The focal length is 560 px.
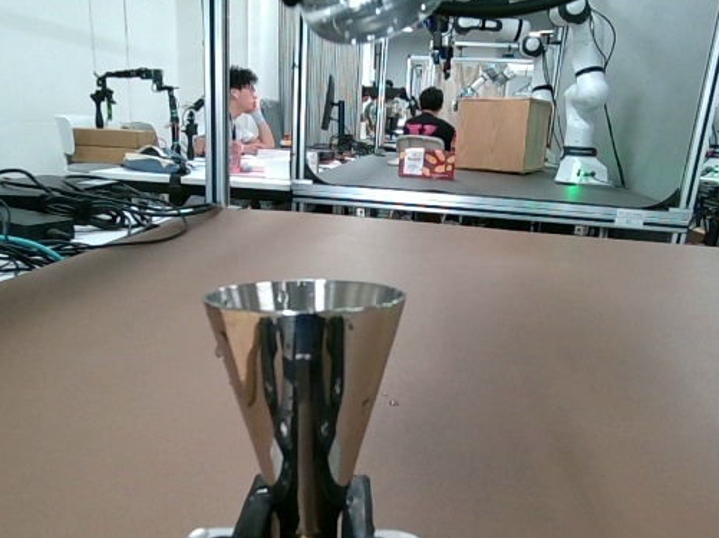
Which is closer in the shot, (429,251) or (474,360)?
(474,360)

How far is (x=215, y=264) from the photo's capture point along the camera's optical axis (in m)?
0.745

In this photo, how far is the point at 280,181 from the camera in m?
1.873

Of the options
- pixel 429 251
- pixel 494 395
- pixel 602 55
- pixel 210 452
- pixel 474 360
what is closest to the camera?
pixel 210 452

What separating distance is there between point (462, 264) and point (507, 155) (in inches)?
77.00

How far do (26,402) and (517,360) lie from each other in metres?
0.380

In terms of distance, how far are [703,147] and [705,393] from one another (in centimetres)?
145.3

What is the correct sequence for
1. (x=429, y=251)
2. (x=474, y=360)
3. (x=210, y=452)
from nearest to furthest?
(x=210, y=452) < (x=474, y=360) < (x=429, y=251)

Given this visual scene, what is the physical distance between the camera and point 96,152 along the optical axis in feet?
7.447

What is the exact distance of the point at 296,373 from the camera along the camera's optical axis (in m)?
0.106

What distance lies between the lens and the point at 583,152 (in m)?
2.241

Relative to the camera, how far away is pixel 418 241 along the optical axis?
981mm

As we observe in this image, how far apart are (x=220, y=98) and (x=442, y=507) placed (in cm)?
101.8

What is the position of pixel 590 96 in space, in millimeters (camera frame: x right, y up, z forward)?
(875, 650, 2151)

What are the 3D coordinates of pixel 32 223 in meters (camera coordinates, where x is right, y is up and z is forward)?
(-0.482, 0.067, 0.806)

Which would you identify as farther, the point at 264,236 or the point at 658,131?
the point at 658,131

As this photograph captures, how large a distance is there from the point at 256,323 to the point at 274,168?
78.04 inches

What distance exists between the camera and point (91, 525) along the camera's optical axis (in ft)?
0.835

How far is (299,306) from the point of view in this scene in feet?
0.468

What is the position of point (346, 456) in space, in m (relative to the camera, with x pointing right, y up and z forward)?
(-0.003, -0.041, 0.118)

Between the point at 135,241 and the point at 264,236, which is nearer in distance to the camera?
the point at 135,241

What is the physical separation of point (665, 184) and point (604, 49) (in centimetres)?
75.9

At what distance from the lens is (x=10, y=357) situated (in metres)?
0.428
